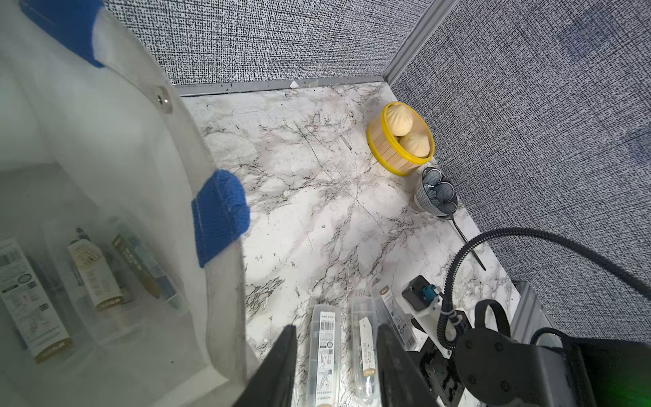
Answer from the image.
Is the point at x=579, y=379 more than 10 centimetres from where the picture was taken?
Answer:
yes
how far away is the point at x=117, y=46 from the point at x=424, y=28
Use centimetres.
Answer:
Close to 73.5 centimetres.
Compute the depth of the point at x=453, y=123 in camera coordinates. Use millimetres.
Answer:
It's roughly 674 millimetres from the lens.
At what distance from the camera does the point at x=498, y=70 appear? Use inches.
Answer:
About 22.1 inches from the camera.
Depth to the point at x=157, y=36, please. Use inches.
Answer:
Maybe 12.7 inches.
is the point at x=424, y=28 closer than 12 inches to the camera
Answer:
no
